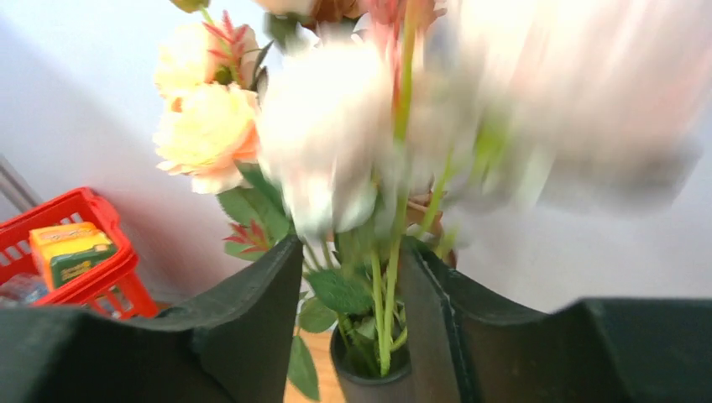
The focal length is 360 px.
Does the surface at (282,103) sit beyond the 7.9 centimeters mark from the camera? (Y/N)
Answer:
Y
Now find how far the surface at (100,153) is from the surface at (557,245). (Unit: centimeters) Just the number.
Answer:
60.8
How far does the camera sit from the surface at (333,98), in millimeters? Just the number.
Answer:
104
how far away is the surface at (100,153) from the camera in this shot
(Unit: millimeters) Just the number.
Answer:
523
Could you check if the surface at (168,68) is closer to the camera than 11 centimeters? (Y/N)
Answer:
N
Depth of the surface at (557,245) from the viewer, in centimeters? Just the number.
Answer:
35.6
